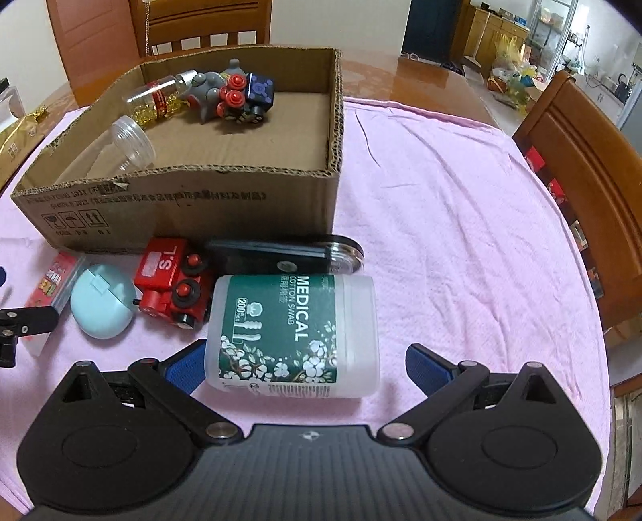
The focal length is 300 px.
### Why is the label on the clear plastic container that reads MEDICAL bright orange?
The label isn't orange; it is dark green with white flowers.

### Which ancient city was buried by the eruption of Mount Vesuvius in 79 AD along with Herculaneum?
Pompeii

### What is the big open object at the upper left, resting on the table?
A cardboard box

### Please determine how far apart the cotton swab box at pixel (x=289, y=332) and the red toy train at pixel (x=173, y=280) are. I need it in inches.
3.1 inches.

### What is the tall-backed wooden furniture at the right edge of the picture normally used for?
It is a chair, used for sitting on.

